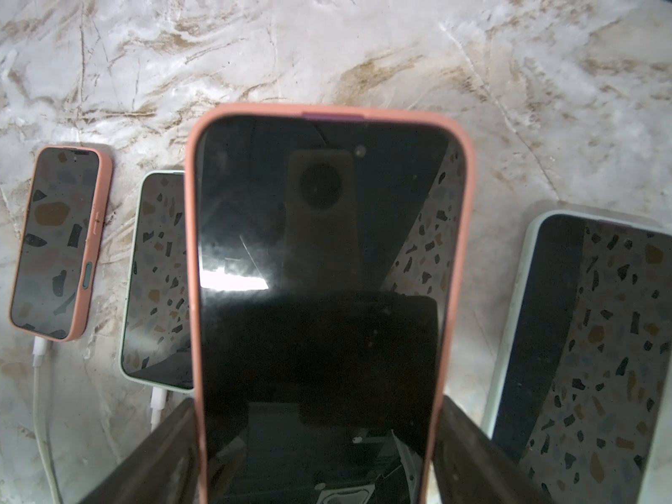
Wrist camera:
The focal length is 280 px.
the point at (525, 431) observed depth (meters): 0.16
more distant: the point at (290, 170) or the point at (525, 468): point at (525, 468)
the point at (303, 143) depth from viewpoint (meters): 0.07
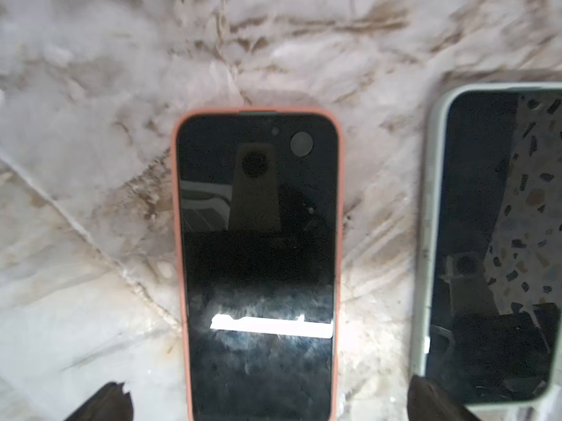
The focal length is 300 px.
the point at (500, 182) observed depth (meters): 0.14
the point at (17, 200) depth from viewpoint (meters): 0.13
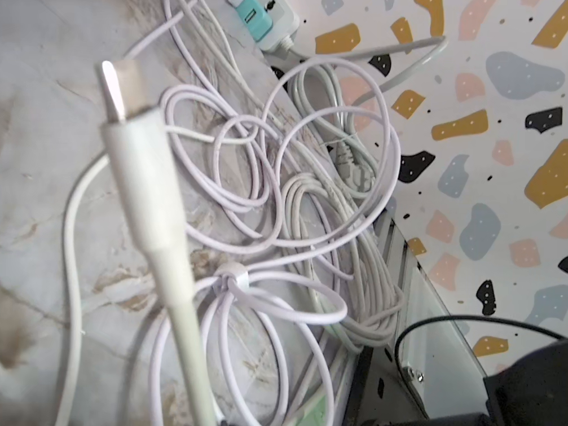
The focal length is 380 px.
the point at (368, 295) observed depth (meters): 0.30
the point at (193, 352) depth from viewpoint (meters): 0.07
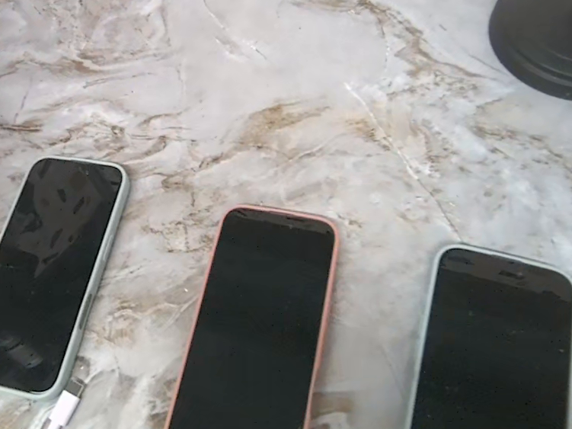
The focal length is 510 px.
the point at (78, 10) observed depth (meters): 0.43
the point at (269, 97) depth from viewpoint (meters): 0.38
